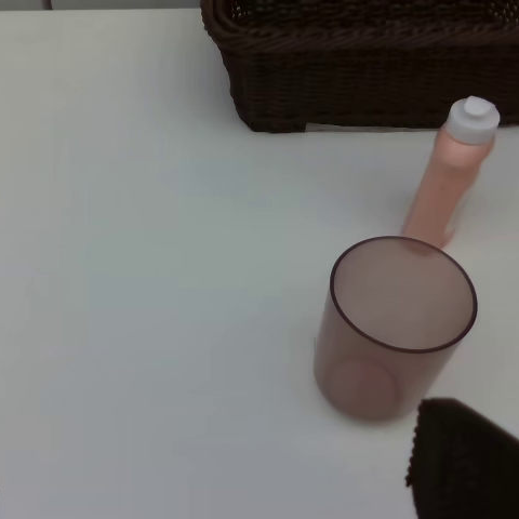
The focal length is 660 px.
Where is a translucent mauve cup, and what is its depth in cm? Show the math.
Pixel: (400, 307)
Edges: (376, 418), (415, 240)
Apparent size = sqrt((415 - 376)^2 + (418 - 240)^2) = 182 px
Actual size ≈ 10.3 cm
Distance = focal length * actual size / apparent size = 660 * 10.3 / 182 = 37.4 cm
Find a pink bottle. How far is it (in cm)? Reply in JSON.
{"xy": [465, 137], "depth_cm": 38.5}
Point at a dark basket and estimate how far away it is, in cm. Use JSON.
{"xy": [323, 62], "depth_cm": 48.0}
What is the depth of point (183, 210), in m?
0.497
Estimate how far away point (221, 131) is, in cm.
55.4
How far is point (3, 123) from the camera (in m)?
0.570
